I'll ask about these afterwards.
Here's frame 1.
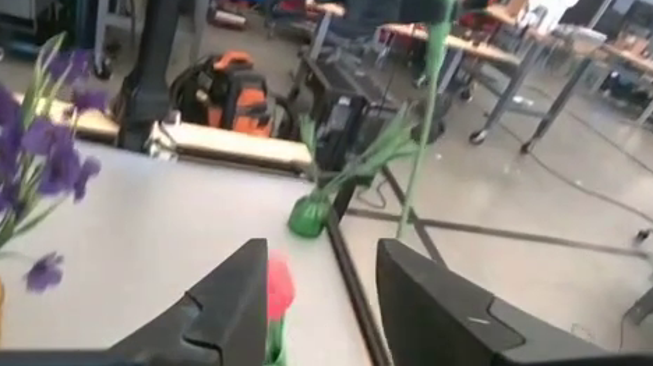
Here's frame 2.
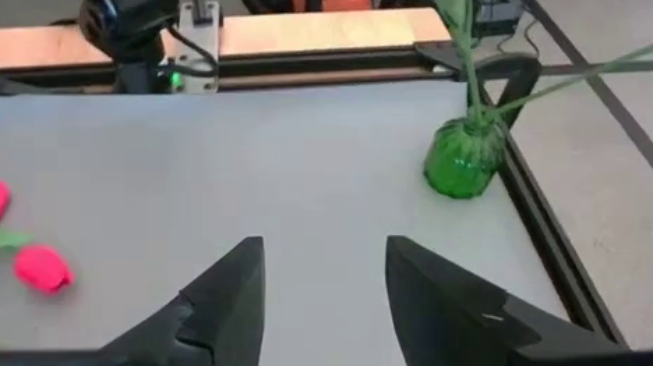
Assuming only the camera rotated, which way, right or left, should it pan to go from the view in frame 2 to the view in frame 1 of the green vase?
right
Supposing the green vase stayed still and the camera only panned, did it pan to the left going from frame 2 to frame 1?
no
